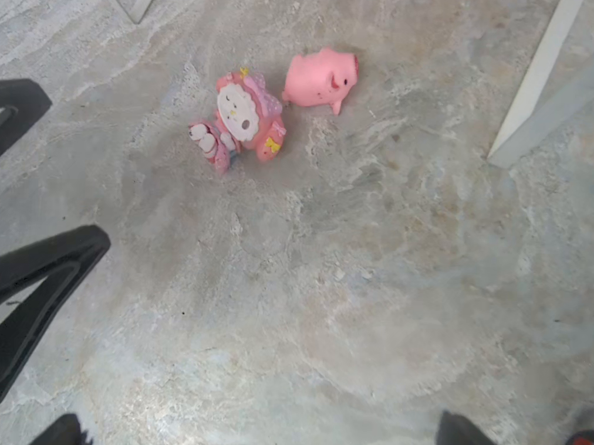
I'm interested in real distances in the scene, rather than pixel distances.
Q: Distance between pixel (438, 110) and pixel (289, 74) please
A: 9.7 cm
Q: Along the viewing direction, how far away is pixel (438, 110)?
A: 25.7 cm
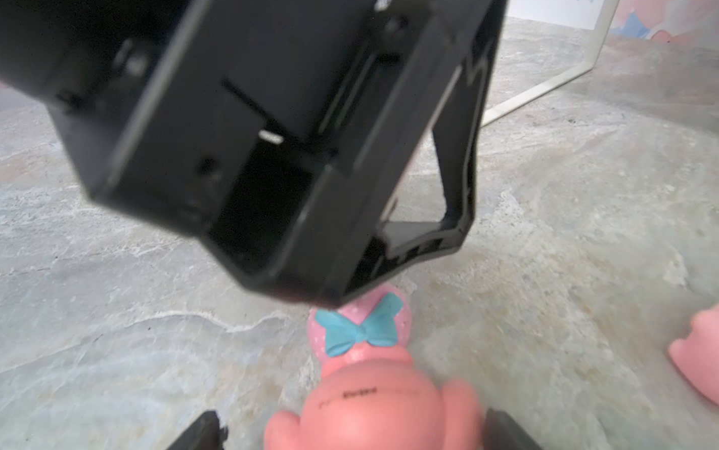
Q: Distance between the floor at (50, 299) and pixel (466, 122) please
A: 20.0 cm
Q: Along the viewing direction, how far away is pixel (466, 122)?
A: 8.1 cm
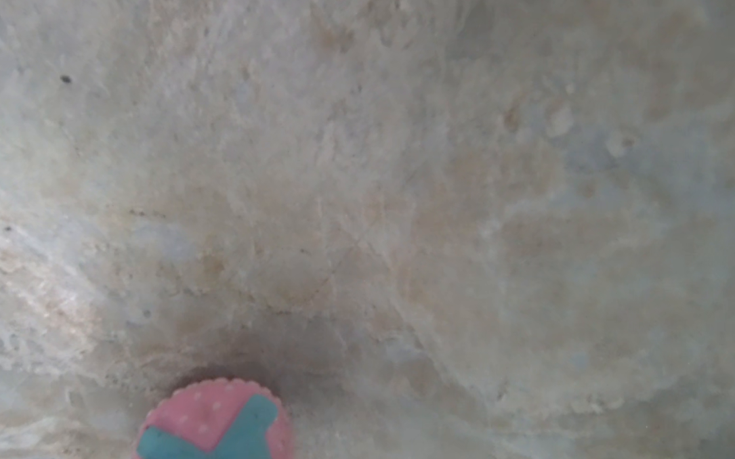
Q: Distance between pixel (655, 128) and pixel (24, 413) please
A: 15.8 cm
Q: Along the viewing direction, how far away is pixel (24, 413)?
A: 8.7 cm
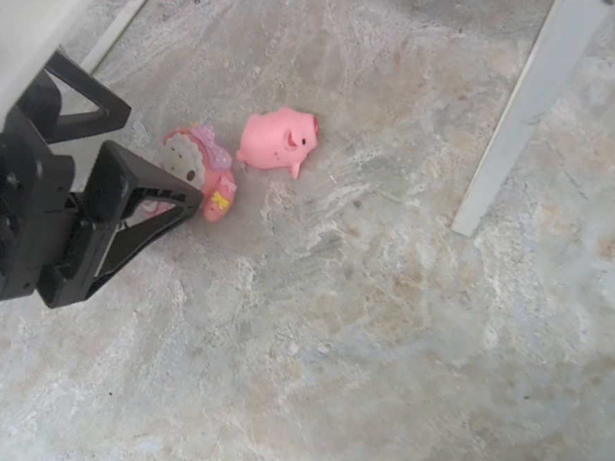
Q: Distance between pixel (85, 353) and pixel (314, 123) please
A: 18.2 cm
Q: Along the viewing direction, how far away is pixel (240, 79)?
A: 33.2 cm
